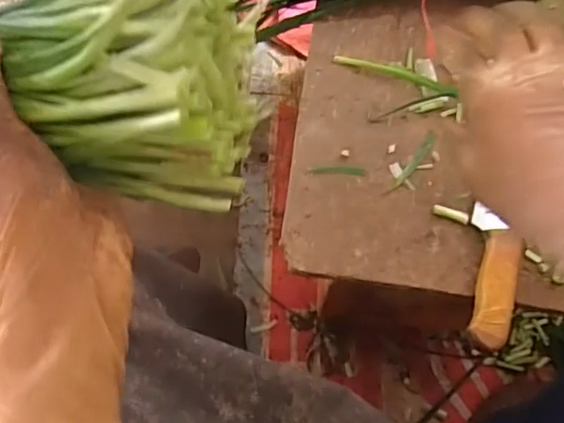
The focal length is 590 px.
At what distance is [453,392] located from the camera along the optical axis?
33.52 inches

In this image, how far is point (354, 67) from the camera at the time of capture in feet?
2.151

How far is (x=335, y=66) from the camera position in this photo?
25.74 inches

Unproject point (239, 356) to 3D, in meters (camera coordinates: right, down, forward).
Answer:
(-0.032, 0.108, 0.441)

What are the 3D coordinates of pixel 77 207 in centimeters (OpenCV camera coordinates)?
(-8.8, -0.2, 25.1)

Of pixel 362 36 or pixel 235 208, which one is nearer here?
pixel 362 36

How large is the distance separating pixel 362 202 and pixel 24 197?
0.396 metres

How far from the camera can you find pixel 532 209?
0.955 feet

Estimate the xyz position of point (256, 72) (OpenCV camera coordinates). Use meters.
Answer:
(-0.046, -0.252, 1.049)

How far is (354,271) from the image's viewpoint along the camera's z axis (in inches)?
22.13

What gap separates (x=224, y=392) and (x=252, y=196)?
55.2 centimetres

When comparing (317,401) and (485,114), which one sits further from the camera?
(317,401)

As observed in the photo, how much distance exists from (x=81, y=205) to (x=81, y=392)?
3.09 inches

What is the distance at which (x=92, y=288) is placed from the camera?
246 mm

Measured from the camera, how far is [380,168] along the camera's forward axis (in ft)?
1.986

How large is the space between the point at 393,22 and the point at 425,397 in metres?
0.517

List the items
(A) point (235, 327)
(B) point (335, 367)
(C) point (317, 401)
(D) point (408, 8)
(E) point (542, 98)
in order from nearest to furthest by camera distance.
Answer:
1. (E) point (542, 98)
2. (C) point (317, 401)
3. (D) point (408, 8)
4. (A) point (235, 327)
5. (B) point (335, 367)

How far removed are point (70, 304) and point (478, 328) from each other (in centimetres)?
39.2

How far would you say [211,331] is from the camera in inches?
27.54

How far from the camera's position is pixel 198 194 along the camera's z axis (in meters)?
0.303

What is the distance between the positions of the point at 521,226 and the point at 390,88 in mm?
381

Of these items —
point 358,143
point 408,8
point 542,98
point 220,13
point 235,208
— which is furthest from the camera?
point 235,208

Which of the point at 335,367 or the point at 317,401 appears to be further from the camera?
the point at 335,367
